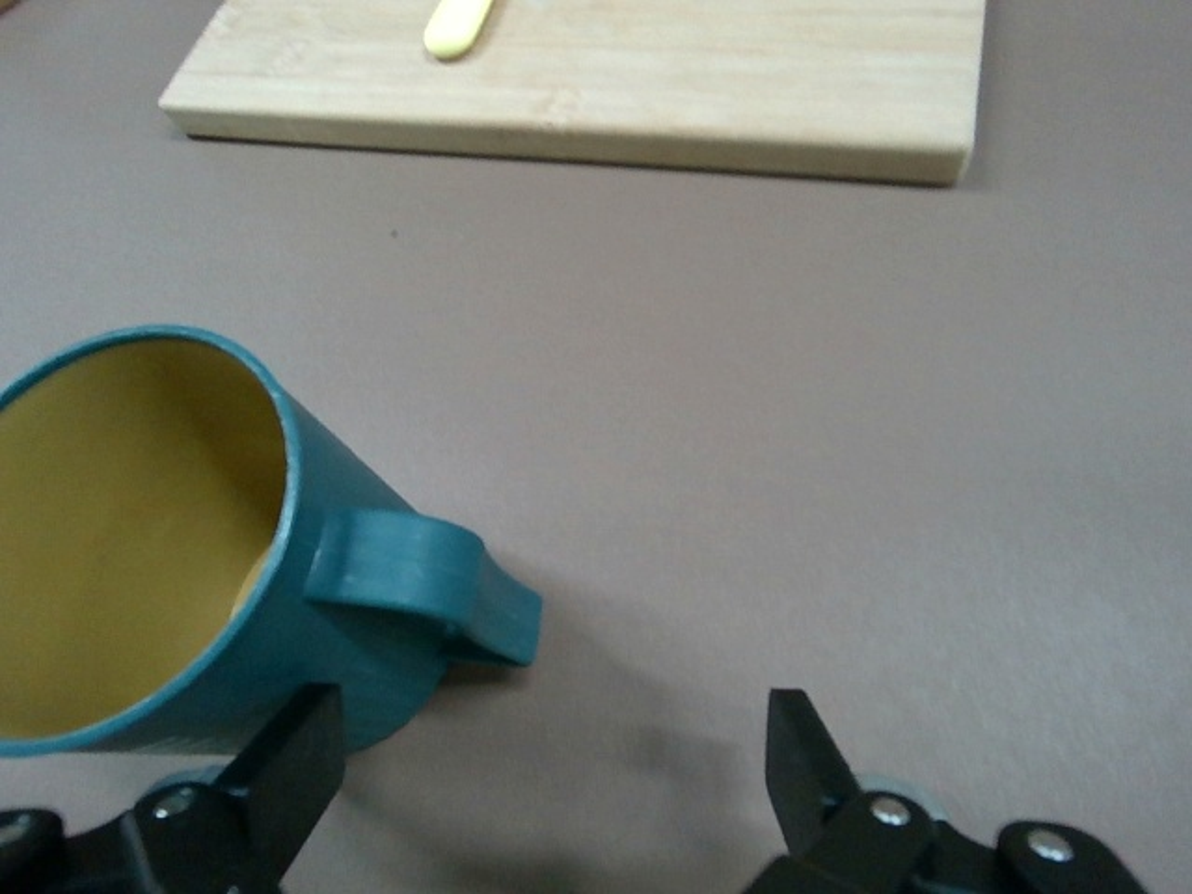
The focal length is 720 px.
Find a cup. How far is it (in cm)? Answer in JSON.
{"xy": [205, 557], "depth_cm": 19.4}
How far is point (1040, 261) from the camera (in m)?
0.226
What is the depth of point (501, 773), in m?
0.190
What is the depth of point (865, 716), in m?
0.181
